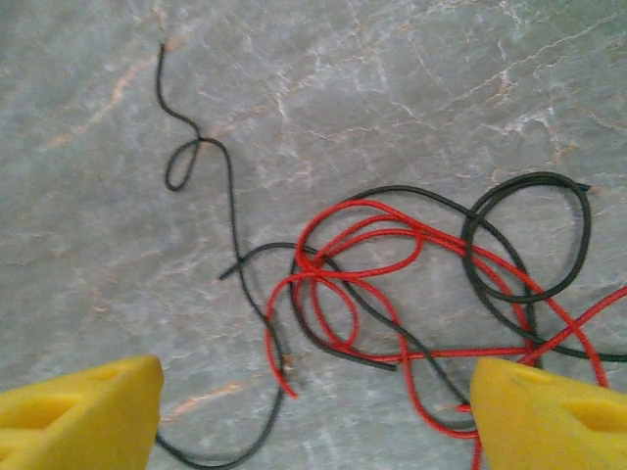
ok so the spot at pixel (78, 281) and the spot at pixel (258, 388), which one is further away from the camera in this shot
the spot at pixel (78, 281)

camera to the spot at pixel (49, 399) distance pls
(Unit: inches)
2.8 inches

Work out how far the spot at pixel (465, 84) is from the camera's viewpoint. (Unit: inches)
8.6 inches

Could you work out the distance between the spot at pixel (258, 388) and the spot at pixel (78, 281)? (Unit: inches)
6.9 inches

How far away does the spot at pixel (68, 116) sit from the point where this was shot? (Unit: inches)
13.3 inches

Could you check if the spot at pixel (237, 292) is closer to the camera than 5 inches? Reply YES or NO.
NO

